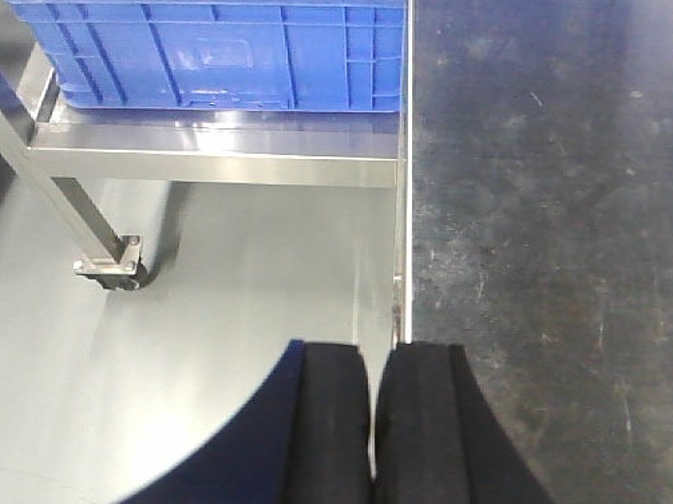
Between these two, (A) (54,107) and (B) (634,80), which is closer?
(B) (634,80)

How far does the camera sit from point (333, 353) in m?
0.11

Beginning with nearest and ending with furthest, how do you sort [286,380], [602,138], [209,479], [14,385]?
[209,479] < [286,380] < [602,138] < [14,385]

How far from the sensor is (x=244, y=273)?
1169 mm

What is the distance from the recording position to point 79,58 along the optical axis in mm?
739

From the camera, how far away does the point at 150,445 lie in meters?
1.03

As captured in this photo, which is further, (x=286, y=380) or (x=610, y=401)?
(x=610, y=401)

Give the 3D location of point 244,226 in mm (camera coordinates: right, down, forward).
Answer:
(-168, -47, 1216)

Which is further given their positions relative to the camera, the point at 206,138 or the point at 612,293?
the point at 206,138

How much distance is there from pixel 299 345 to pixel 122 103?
2.482 feet

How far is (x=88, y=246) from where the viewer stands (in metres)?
1.01

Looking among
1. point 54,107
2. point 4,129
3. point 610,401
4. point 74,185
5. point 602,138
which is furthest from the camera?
point 74,185

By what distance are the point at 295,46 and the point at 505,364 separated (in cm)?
55.6

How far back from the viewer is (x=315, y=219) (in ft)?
3.99

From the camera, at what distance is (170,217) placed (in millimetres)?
1235

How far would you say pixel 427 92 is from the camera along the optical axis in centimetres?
28.3

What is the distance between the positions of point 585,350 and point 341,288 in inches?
36.31

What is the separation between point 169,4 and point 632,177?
537 mm

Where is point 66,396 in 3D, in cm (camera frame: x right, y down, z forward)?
(-42.7, 22.9, 107.5)

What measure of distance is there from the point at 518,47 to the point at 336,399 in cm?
23.6

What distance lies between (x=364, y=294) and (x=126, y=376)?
40.9 cm

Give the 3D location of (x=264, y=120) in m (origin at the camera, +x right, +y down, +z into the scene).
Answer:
(-0.086, -0.156, 0.791)

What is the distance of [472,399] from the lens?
4.02 inches
